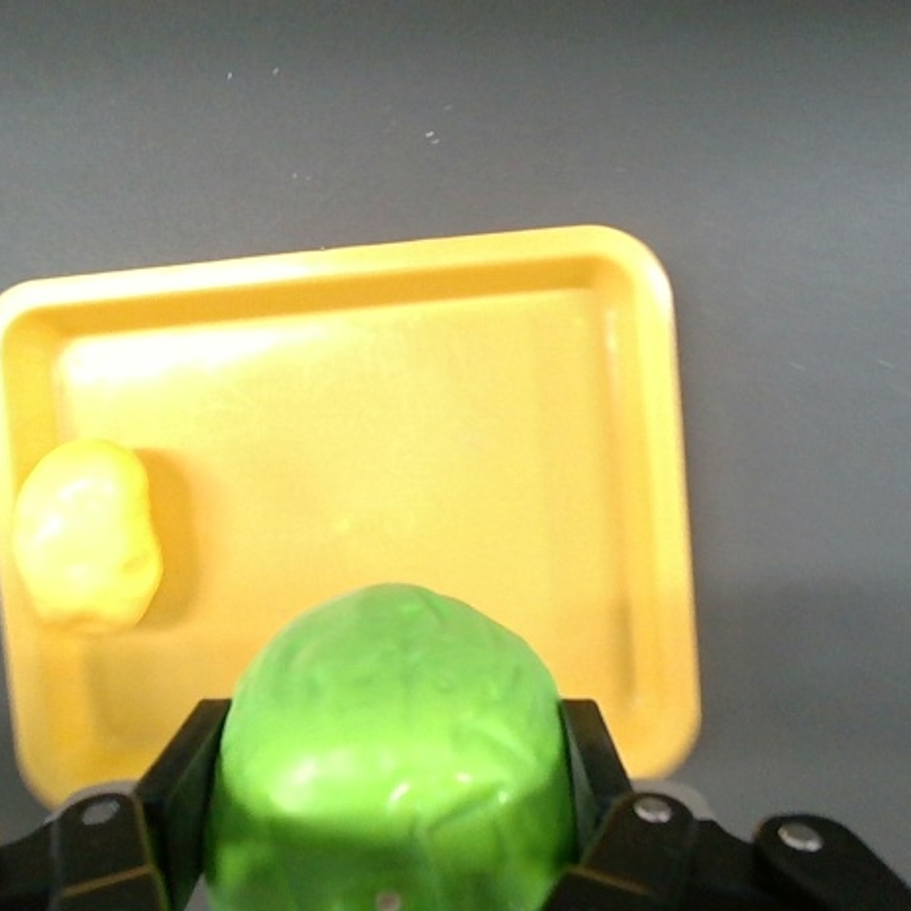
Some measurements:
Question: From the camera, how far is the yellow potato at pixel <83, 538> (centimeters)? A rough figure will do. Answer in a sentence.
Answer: From the lens, the yellow potato at pixel <83, 538> is about 34 cm away.

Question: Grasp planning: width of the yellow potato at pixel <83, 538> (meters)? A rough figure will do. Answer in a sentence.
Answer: The breadth of the yellow potato at pixel <83, 538> is about 0.06 m.

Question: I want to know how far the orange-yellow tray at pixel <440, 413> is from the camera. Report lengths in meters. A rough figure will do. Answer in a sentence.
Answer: The range from the camera to the orange-yellow tray at pixel <440, 413> is 0.38 m.

